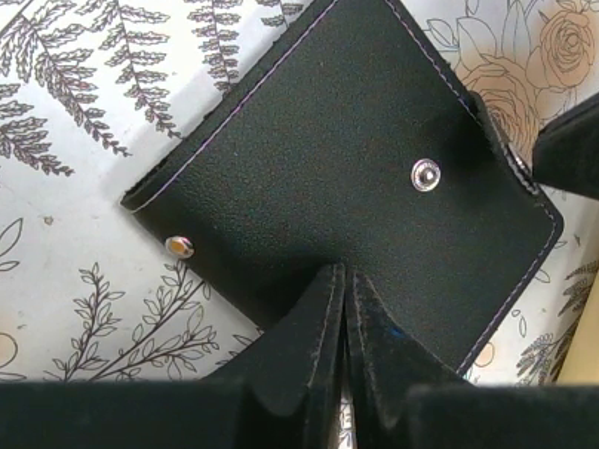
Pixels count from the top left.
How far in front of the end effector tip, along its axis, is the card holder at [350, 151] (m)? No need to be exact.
around 0.02 m
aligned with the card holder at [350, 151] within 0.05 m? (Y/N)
Y
